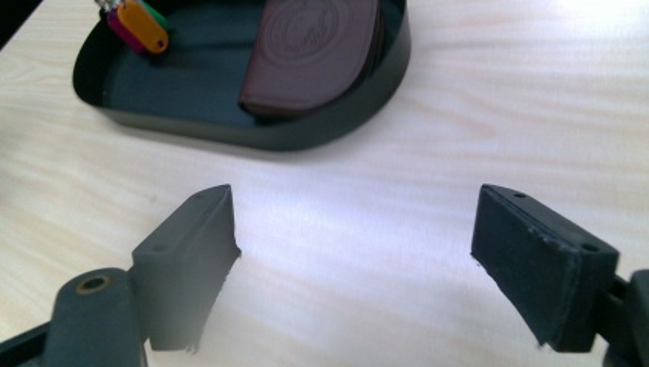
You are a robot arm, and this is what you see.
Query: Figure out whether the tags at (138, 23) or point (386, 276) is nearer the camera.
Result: I'd say point (386, 276).
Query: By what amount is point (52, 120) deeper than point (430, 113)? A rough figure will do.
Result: 0.13 m farther.
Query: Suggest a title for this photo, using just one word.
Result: Tray
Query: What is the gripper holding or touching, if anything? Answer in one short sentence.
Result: The gripper is open and isn't holding anything.
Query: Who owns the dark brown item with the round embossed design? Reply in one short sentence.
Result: I can't tell from the photo who owns it.
